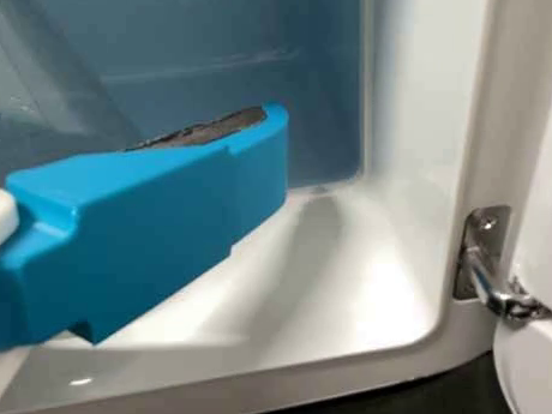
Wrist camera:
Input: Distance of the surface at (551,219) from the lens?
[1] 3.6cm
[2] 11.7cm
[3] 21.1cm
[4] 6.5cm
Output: [2] 11.7cm
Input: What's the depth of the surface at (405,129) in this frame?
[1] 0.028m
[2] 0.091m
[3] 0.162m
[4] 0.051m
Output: [3] 0.162m
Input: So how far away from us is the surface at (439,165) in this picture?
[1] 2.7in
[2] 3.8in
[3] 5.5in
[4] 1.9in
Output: [3] 5.5in
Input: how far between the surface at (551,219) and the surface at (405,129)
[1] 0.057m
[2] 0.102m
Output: [1] 0.057m
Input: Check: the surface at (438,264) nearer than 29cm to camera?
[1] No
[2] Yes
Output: [2] Yes
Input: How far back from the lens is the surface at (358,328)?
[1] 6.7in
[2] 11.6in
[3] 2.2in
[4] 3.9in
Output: [1] 6.7in
